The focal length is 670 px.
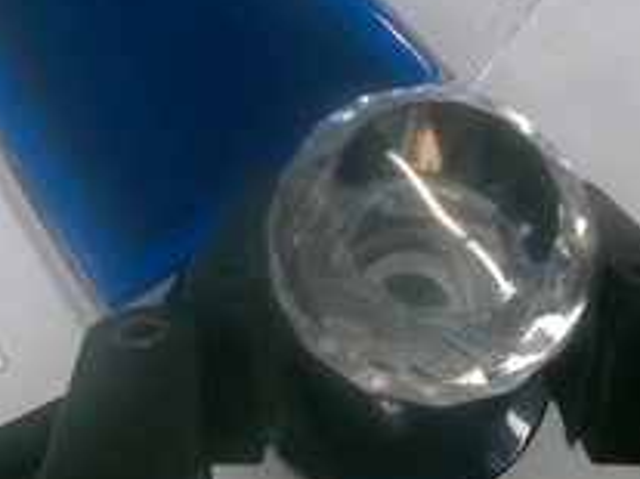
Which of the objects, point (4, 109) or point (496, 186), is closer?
point (496, 186)

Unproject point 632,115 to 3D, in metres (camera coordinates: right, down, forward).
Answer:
(0.075, -0.030, 0.155)

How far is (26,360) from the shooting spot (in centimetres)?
14.0

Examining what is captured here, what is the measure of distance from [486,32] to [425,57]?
3.2 cm

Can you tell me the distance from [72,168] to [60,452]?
0.091m

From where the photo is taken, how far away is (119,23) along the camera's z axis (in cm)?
15.1

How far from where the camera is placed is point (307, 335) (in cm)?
8.2

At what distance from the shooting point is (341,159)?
0.093m

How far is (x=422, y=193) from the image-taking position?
0.093 metres

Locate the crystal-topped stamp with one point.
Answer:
(434,251)

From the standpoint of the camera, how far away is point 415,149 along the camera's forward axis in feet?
0.308

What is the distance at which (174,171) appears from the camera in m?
0.138

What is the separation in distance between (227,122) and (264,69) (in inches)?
0.59

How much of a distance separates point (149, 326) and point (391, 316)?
0.029 m

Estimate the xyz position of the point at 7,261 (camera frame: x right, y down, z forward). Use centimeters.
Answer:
(-6.7, 0.4, 14.7)

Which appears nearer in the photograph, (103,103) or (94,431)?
(94,431)

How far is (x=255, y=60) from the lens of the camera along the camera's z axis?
14.6cm
